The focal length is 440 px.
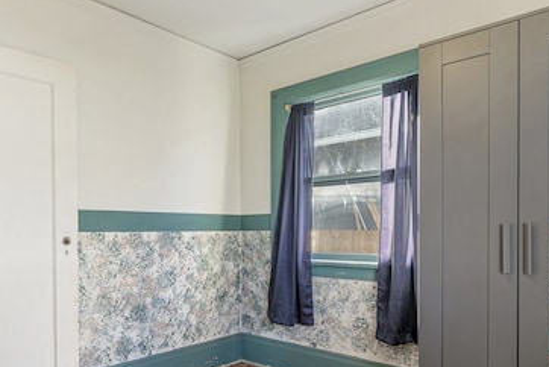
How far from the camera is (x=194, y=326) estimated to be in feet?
11.2

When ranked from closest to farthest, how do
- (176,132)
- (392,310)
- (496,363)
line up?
(496,363) → (392,310) → (176,132)

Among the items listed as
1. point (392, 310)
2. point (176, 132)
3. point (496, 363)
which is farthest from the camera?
point (176, 132)

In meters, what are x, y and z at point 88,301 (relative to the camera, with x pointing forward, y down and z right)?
(2.73, 0.79, -1.24)

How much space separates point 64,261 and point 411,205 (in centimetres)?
226

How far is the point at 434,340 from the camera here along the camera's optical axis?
2.32 meters

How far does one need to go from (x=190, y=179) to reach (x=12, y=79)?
1.49m

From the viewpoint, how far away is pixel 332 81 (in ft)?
11.4

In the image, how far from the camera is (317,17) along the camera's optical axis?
339cm

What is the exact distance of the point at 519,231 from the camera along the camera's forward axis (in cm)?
213

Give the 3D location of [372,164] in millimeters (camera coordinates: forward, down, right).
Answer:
(3345, -121, 706)

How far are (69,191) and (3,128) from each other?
1.68 ft

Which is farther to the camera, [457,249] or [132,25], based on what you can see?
[132,25]

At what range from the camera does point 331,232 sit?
11.5ft

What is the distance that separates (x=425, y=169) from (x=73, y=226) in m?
2.12

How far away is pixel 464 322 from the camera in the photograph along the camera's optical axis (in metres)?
2.24

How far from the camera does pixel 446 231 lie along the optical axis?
7.68ft

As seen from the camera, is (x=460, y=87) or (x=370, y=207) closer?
(x=460, y=87)

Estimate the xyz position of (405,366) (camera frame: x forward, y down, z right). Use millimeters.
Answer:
(2940, 1253, 884)

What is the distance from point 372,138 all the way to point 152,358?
2323 millimetres

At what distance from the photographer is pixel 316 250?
11.7 ft

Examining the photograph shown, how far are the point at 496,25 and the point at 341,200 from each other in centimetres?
159

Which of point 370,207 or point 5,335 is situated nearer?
point 5,335
